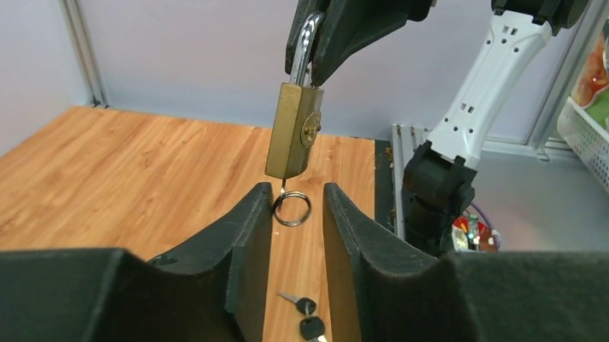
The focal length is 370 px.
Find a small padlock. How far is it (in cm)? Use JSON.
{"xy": [298, 119], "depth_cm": 11.8}
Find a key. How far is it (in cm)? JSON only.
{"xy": [305, 305], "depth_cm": 45.5}
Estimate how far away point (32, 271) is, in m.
0.034
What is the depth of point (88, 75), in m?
0.888
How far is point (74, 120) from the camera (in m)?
0.809
